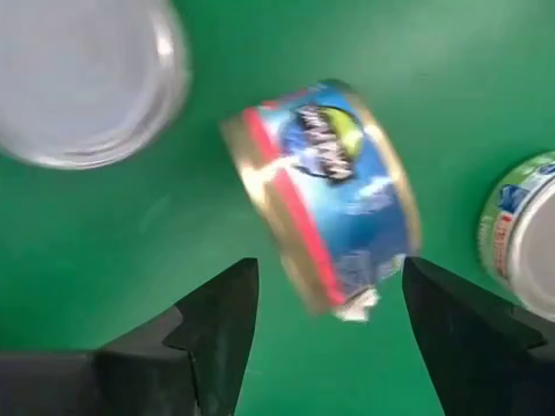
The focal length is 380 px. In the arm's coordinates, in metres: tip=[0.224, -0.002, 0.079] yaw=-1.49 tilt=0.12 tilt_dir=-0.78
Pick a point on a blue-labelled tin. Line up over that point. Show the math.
Blue-labelled tin: pixel (322, 197)
Going straight down, the gripper lands at: (336, 275)
Error right in the image ≈ -0.004 m
Error up in the image ≈ 0.025 m
Image right, in the arm's axes = (cos(yaw), sin(yaw)) = (cos(-1.49), sin(-1.49)) = (0.081, -0.997)
Image up, in the arm's axes = (-sin(yaw), cos(yaw)) = (0.997, 0.081)
Move = error right × image right + error up × image up = -0.004 × (0.081, -0.997) + 0.025 × (0.997, 0.081) = (0.025, 0.006) m
Target = tip + move = (0.224, -0.002) + (0.025, 0.006) = (0.249, 0.004) m
Length of the move = √(0.025² + 0.006²) = 0.026 m
Lined up to begin with (within 0.02 m)? 0.026 ≥ 0.02, so no
